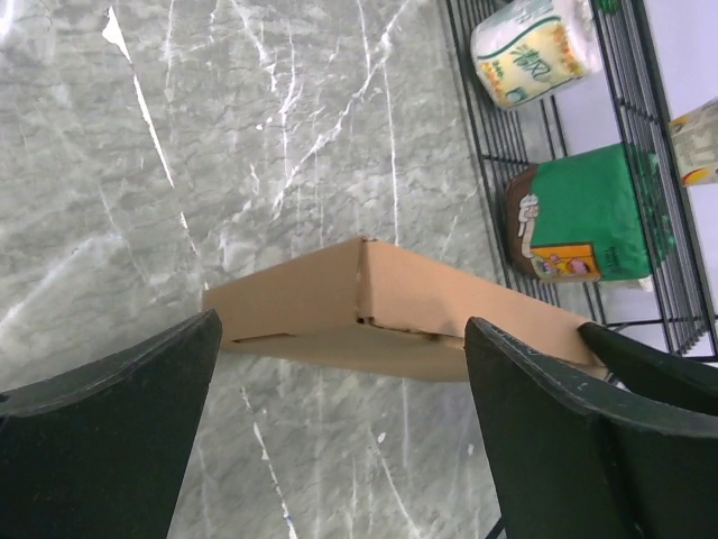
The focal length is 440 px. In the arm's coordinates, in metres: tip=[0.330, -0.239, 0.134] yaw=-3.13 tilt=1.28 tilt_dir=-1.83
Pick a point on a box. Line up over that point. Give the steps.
Box: at (362, 303)
Where the gripper would land: (340, 324)
Gap right in the image ≈ -0.001 m
Gap up in the image ≈ 0.005 m
Image right, in the arm's axes = (cos(yaw), sin(yaw)) = (cos(-3.13), sin(-3.13)) = (-1.000, -0.012)
Image up, in the arm's axes = (-sin(yaw), cos(yaw)) = (0.012, -1.000)
Move = gap right × image right + gap up × image up = -0.001 × (-1.000, -0.012) + 0.005 × (0.012, -1.000) = (0.001, -0.005) m
New position = tip + move = (0.330, -0.239) + (0.001, -0.005) = (0.331, -0.244) m
Distance to move = √(0.001² + (-0.005)²) = 0.005 m
Lined up before the move (within 0.02 m)? 0.005 < 0.02, so yes
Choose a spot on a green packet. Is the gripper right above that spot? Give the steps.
Green packet: at (574, 229)
Where the gripper would land: (340, 324)
Gap right in the image ≈ 0.289 m
Gap up in the image ≈ 0.126 m
Image right, in the arm's axes = (cos(yaw), sin(yaw)) = (cos(-3.13), sin(-3.13)) = (-1.000, -0.012)
Image up, in the arm's axes = (-sin(yaw), cos(yaw)) = (0.012, -1.000)
Move = gap right × image right + gap up × image up = 0.289 × (-1.000, -0.012) + 0.126 × (0.012, -1.000) = (-0.287, -0.129) m
New position = tip + move = (0.330, -0.239) + (-0.287, -0.129) = (0.043, -0.368) m
Distance to move = √((-0.287)² + (-0.129)²) = 0.315 m
Lined up (within 0.02 m)? 0.315 ≥ 0.02, so no
